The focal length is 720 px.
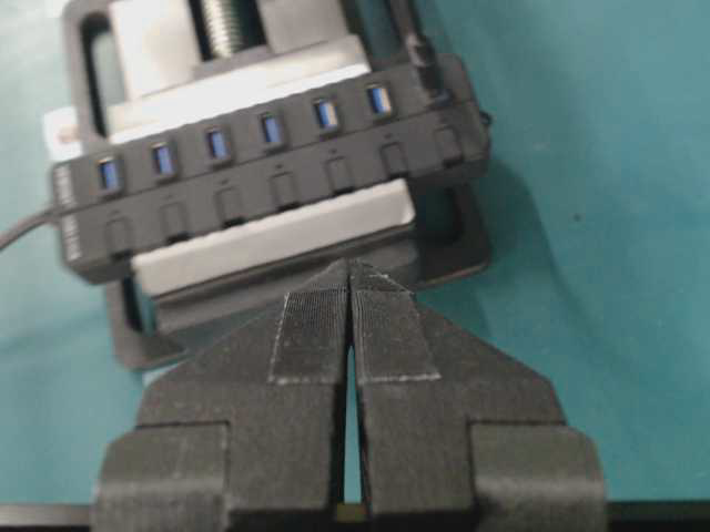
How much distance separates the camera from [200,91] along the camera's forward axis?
0.276m

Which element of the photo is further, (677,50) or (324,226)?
(677,50)

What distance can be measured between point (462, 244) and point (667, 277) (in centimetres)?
8.5

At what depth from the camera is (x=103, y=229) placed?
262mm

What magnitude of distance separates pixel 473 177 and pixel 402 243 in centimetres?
4.1

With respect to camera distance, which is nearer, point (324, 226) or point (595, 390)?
point (324, 226)

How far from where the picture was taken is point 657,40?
1.065ft

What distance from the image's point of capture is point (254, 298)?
10.26 inches

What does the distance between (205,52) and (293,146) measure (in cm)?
9.0

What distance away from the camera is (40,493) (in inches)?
11.59

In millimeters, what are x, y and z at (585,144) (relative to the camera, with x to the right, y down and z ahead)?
(102, -57, 314)

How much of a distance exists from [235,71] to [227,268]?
8.0 cm

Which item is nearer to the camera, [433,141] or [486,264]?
[433,141]

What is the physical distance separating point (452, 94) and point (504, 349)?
104 mm

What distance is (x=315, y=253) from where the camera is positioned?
0.257 metres

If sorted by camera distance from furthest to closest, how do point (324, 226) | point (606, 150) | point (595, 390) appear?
point (606, 150), point (595, 390), point (324, 226)

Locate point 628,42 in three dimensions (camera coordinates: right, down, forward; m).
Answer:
(0.126, -0.106, 0.326)

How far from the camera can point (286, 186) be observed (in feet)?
0.856

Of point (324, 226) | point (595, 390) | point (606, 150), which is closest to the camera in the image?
point (324, 226)

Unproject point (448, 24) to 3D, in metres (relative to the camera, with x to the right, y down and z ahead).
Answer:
(0.046, -0.118, 0.337)

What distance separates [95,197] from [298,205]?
0.075m

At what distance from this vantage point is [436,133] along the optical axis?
0.262m

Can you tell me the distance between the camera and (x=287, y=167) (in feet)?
0.863
